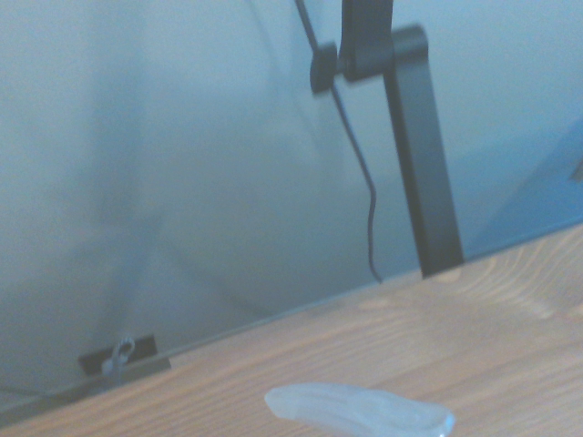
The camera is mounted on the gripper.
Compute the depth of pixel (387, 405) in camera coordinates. Pixel (387, 405) sits about 27.9 cm away.
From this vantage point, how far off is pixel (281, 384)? I'd say 28.2 cm.
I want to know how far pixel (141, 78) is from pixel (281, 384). Around 37.7 cm, point to point.
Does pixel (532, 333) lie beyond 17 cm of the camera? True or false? true
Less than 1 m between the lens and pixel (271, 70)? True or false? true
